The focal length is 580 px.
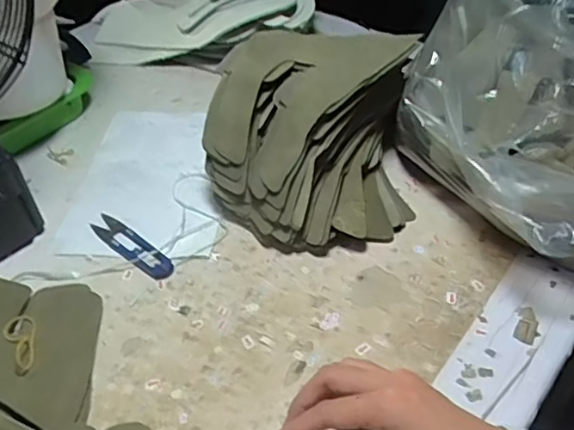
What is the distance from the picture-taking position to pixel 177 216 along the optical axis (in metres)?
0.54

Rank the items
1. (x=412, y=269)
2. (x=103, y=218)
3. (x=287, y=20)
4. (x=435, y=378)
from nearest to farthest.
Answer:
1. (x=435, y=378)
2. (x=412, y=269)
3. (x=103, y=218)
4. (x=287, y=20)

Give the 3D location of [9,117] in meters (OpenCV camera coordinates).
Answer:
(-0.271, -0.095, 0.574)

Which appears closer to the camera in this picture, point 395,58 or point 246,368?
point 246,368

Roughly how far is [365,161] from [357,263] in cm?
9.6

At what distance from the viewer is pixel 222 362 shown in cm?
42.7

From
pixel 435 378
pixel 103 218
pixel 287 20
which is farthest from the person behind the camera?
pixel 287 20

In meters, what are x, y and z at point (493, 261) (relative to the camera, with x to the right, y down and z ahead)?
(0.167, 0.037, 0.467)

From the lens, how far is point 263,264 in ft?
1.61

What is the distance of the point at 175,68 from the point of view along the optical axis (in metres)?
0.72

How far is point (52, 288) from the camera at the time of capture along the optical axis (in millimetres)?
474

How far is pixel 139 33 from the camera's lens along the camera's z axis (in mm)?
741

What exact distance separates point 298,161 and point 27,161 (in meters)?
0.31

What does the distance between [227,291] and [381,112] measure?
215 mm

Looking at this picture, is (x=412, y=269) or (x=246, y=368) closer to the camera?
(x=246, y=368)

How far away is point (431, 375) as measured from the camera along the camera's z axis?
1.332 ft

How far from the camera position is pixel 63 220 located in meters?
0.55

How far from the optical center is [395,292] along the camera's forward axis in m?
0.46

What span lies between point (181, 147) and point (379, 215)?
228 mm

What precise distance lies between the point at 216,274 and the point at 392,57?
0.780ft

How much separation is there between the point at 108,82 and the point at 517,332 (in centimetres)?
54.1

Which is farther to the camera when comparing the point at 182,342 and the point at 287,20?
the point at 287,20

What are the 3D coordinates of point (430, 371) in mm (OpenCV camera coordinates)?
(102, 110, 408)
